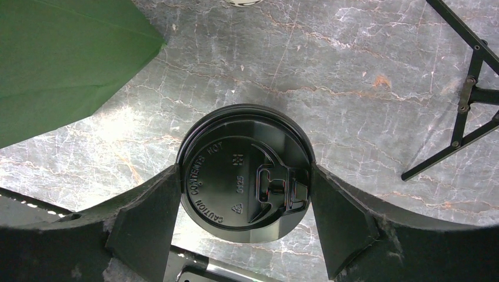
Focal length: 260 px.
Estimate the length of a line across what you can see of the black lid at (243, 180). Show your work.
Real size ≈ 8.5 cm
Opposite edges: (237, 241), (251, 104)
Apparent size = √((251 - 237)² + (241 - 104)²) = 138 px
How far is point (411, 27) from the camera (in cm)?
24.7
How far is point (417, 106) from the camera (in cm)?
27.0
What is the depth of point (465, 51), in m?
0.257
